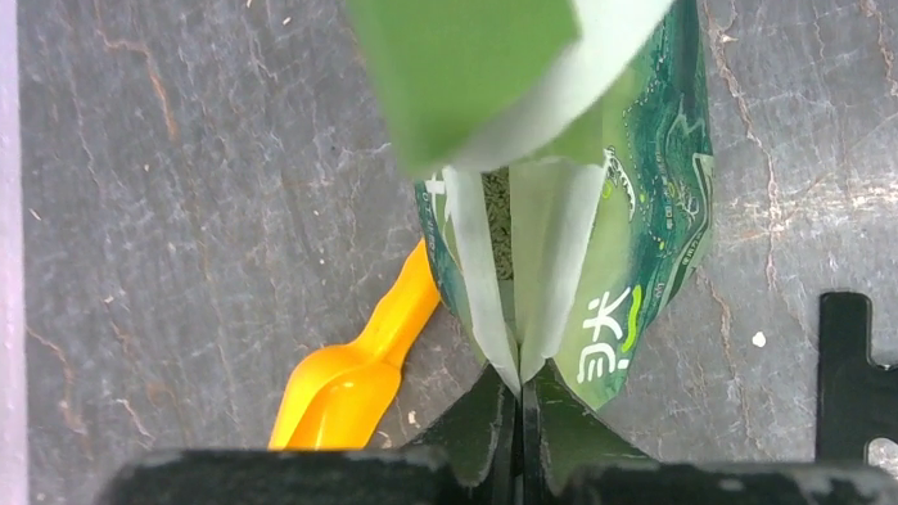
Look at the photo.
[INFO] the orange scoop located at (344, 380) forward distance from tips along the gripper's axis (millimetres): 68
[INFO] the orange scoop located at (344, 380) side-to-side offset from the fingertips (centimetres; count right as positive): -10
